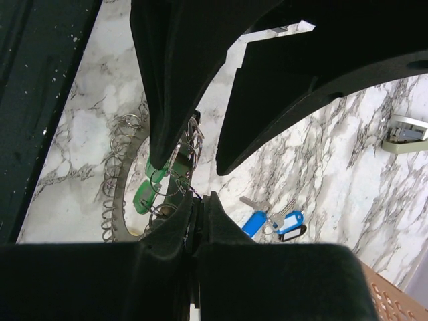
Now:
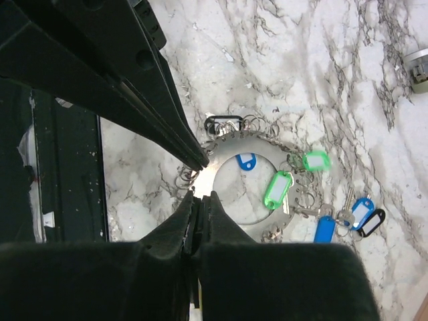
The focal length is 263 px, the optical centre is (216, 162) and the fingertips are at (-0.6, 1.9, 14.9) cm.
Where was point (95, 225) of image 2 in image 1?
[42, 120]
